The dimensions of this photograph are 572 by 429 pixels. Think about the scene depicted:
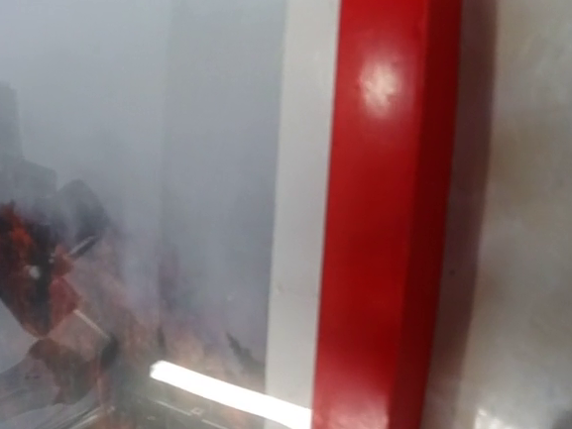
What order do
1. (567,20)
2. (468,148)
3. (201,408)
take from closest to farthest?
(567,20), (468,148), (201,408)

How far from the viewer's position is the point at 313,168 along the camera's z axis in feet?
0.448

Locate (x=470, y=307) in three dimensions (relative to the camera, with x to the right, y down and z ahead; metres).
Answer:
(0.041, 0.021, 0.106)

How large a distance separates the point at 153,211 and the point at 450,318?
10.9 cm

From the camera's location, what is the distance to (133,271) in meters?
0.183

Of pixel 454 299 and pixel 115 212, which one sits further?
pixel 115 212

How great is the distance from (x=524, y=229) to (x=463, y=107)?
0.030 metres

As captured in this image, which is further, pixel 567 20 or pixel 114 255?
pixel 114 255

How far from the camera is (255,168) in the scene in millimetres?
149

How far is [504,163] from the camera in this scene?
99mm

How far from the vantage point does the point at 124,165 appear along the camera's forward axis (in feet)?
0.611

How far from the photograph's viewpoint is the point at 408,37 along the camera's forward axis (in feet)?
0.314

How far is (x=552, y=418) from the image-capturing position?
90 millimetres

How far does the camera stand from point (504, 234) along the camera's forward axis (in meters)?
0.100

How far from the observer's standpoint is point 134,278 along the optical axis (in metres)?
0.183

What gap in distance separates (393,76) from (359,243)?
0.035 meters

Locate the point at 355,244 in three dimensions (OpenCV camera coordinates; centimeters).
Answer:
(1.5, 0.6, 10.8)

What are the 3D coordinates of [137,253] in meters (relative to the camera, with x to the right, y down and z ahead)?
(-0.054, 0.014, 0.181)

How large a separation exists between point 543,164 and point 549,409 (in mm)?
49

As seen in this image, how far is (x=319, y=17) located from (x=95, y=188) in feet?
0.390

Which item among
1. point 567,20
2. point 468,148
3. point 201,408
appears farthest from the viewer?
point 201,408

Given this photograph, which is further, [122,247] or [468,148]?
[122,247]

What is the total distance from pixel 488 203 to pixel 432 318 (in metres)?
0.030
